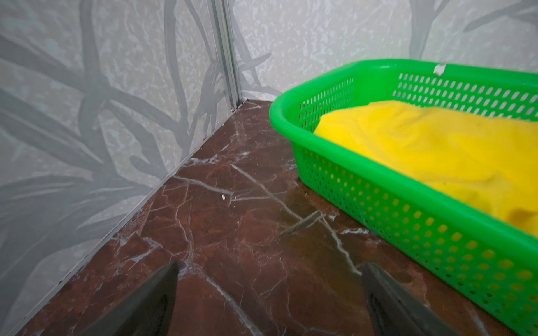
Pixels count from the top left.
The Euclidean distance from the gripper fingertips to the basket @ (408, 221) is 0.123m.
To bring the tool in line with the shorts @ (436, 146), nudge it right.
Ignoring sideways offset, the shorts @ (436, 146) are ahead of the fingertips along the gripper's pointing direction by 0.088m.
To bring the jaws onto the shorts @ (436, 146) vertically in the wrist view, the gripper should travel 0.031m up.
